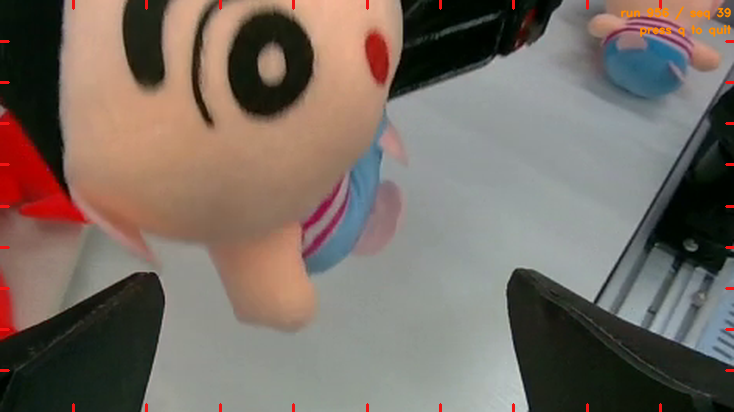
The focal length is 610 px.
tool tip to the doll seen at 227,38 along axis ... 28 millimeters
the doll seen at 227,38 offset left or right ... left by 22 millimeters
